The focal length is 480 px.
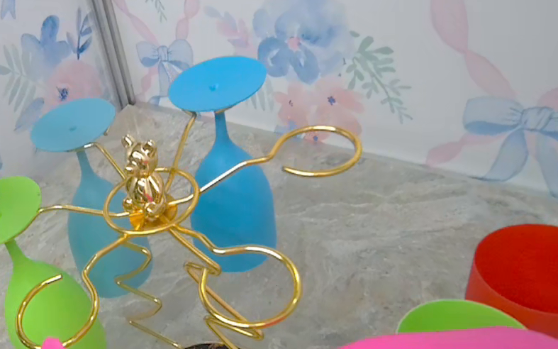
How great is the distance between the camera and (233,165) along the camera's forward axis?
43.4cm

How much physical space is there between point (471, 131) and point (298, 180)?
213 millimetres

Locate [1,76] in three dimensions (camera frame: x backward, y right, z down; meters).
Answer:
(-0.771, -0.477, -0.174)

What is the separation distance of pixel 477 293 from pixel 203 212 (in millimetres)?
220

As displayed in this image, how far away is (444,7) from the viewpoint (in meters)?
0.705

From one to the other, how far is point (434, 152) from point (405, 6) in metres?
0.195

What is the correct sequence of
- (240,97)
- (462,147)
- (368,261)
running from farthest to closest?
(462,147) > (368,261) > (240,97)

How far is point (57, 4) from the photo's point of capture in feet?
2.803

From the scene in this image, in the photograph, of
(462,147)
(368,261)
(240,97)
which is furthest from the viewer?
(462,147)

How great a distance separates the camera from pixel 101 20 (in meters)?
0.945

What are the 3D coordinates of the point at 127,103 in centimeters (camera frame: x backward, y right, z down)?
(-104.2, -32.7, -15.2)

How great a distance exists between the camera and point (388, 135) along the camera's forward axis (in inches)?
32.41

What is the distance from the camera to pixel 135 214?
1.048 feet

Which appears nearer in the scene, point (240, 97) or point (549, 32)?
point (240, 97)

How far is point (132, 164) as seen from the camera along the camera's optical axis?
1.010 feet

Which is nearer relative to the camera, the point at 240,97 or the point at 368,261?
the point at 240,97

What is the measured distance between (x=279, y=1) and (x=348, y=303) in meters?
0.425

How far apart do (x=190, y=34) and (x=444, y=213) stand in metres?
0.490

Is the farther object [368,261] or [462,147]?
[462,147]

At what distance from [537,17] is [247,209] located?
39.7 centimetres

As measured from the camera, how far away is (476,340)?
0.177 m

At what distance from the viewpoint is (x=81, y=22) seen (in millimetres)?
916

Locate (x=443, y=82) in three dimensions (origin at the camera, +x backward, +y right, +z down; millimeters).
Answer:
(-749, 188, -101)
